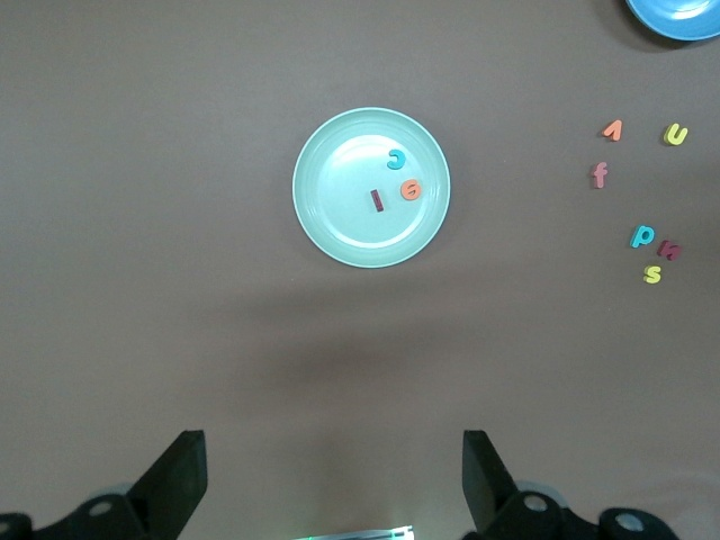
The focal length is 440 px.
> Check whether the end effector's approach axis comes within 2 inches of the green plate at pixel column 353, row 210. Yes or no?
No.
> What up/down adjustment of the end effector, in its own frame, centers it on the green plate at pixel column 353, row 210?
4 inches up.
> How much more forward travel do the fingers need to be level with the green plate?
16 inches.
